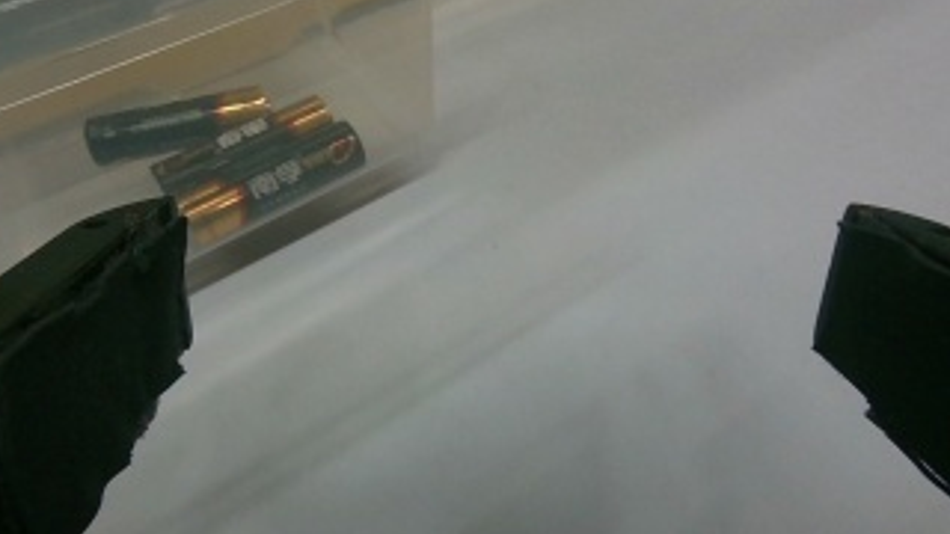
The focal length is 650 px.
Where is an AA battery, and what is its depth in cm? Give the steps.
Location: (173, 126)
Edges: (86, 143), (269, 106)
Size in pixels = √((269 − 86)² + (143 − 106)²) = 187 px
Actual size ≈ 3.8 cm
Depth = focal length × actual size ÷ size in pixels = 650 × 3.8 ÷ 187 = 13.2 cm
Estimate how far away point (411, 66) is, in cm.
16.7
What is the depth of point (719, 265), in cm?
17.5
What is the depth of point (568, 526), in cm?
13.0
